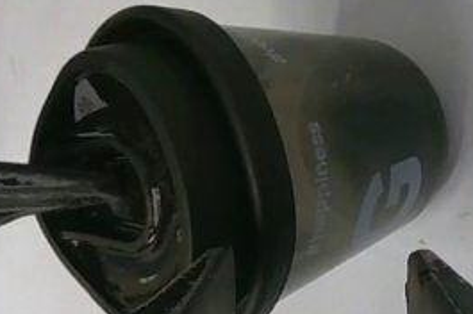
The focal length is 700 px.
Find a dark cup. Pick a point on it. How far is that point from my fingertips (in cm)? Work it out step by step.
Where the fingertips would meet: pixel (320, 261), depth ≈ 14.9 cm
Dark cup: pixel (279, 147), depth ≈ 15.8 cm
Ahead = object depth − fingertip depth = 15.8 − 14.9 = 0.9 cm
Right of the fingertips ≈ -0.9 cm
Down from the fingertips ≈ -2.5 cm
Total distance = √(ahead² + right² + down²) = √(0.9² + (-0.9)² + (-2.5)²) = 2.8 cm
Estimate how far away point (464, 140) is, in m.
0.226
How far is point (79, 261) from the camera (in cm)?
18.8
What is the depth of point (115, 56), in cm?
15.8
